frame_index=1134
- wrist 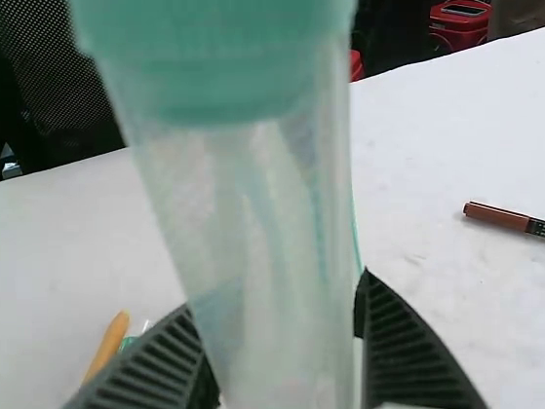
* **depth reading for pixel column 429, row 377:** 98 millimeters.
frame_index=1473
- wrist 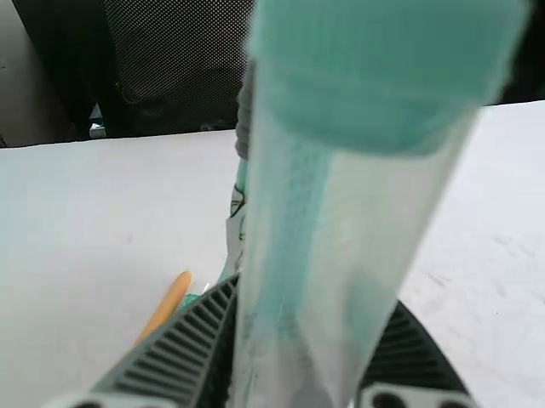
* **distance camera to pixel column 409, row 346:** 89 millimeters.
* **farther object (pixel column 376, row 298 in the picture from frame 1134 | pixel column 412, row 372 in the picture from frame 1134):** Pixel column 376, row 298 in the picture from frame 1134.
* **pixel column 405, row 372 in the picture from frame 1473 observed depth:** 83 millimeters.
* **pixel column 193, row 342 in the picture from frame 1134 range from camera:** 116 millimeters.
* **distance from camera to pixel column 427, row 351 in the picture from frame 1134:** 105 millimeters.
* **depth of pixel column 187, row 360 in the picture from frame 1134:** 109 millimeters.
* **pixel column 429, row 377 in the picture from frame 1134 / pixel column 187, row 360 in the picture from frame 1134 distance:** 56 millimeters.
